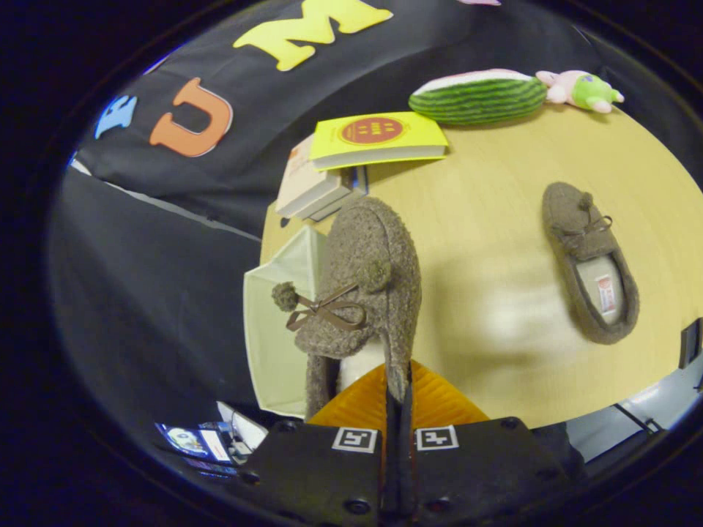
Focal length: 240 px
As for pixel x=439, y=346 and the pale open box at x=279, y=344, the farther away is the pale open box at x=279, y=344.
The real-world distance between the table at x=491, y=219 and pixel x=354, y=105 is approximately 50.5 cm.
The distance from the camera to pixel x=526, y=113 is 27.2 cm.
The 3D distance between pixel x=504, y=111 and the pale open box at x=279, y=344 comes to 63.5 cm.
